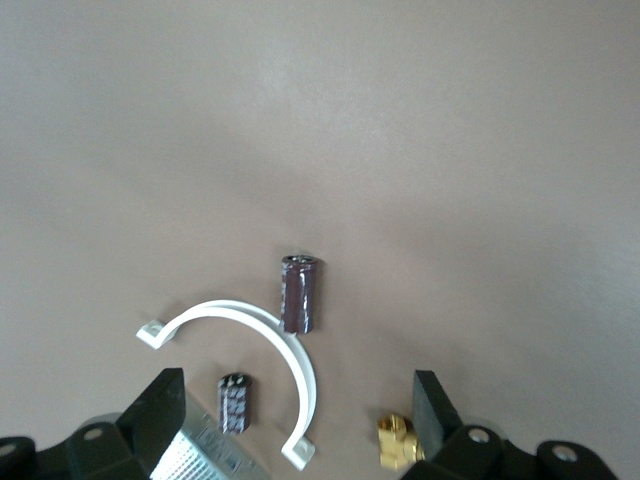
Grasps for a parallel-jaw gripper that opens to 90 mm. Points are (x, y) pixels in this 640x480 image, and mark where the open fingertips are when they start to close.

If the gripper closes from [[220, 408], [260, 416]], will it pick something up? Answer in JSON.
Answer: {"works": true}

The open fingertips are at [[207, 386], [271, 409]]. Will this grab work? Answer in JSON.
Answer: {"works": true}

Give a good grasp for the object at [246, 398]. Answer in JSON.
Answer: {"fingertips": [[206, 391], [274, 408]]}

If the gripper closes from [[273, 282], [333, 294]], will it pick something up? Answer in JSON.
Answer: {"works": true}

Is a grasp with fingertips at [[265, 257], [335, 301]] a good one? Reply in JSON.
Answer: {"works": true}

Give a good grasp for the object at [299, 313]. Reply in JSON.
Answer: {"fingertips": [[278, 288], [327, 295]]}

